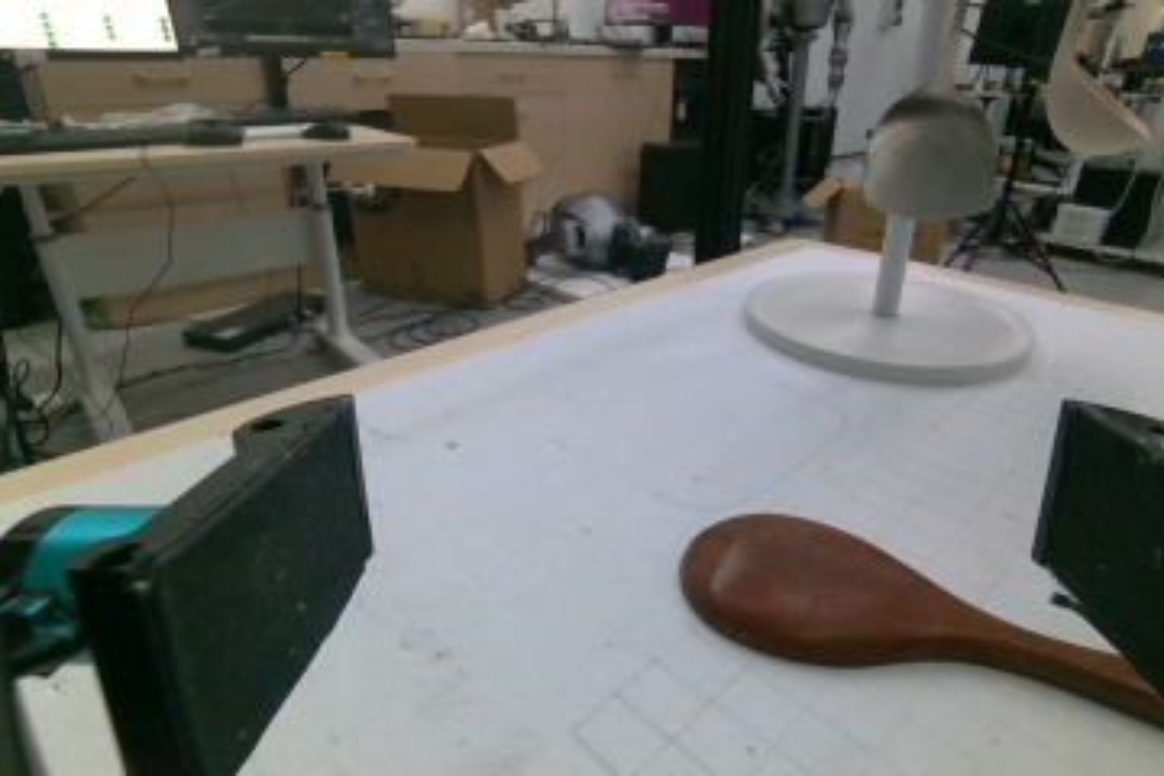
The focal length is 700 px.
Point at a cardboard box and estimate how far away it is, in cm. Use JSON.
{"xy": [441, 221], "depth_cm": 227.6}
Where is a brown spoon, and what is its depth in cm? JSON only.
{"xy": [790, 583], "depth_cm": 25.6}
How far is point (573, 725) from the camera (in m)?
0.215
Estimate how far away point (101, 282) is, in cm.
158.0
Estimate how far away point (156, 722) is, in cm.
5.6
